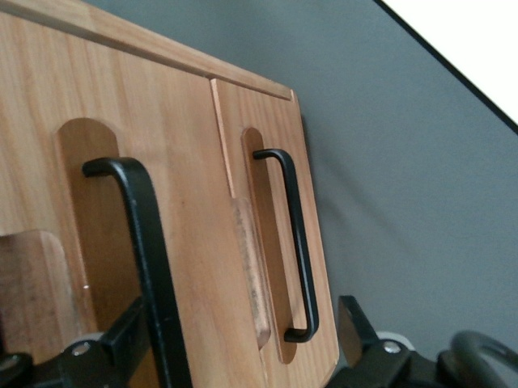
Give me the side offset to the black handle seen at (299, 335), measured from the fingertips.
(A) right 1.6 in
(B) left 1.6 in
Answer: (A) right 1.6 in
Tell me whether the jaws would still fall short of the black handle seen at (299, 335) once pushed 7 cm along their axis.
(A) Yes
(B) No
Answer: (A) Yes
